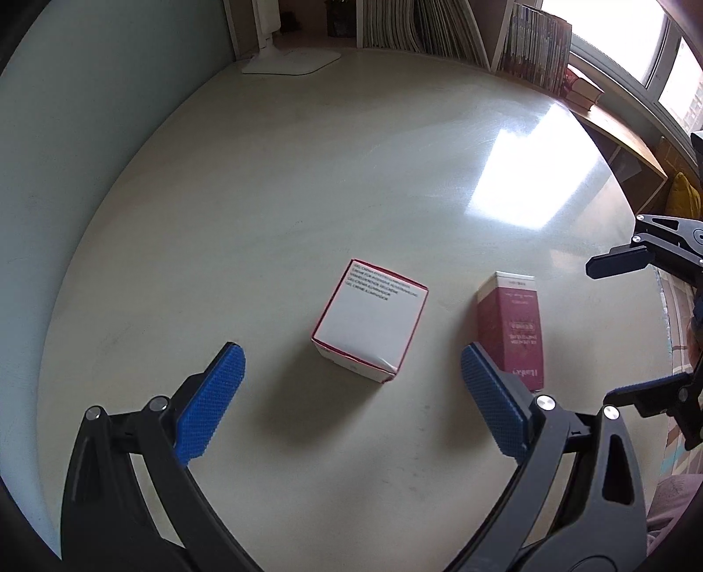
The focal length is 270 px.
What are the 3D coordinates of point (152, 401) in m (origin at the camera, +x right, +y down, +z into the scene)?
(-0.063, 0.040, 0.062)

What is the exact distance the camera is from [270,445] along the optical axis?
12.4cm

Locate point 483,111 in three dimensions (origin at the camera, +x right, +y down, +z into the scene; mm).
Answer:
(170, -211, 274)

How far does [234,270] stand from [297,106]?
21.5cm

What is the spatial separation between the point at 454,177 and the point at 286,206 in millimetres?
142

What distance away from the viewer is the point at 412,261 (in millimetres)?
174

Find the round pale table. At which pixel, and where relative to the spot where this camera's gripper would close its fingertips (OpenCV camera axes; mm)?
(307,175), offset (-36, -116, 79)

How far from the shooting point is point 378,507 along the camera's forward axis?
0.108 meters

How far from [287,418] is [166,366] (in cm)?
8.9

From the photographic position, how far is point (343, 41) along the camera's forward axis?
15.76 inches

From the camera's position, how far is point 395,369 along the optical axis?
0.346 ft

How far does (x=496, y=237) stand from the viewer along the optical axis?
0.603ft

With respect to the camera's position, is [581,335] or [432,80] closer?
[581,335]

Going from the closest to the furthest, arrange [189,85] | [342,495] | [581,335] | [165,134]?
[342,495], [581,335], [165,134], [189,85]

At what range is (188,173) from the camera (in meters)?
0.219

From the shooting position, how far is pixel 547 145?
25.4cm

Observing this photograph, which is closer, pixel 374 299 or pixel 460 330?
pixel 374 299

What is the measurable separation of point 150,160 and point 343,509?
0.380 meters
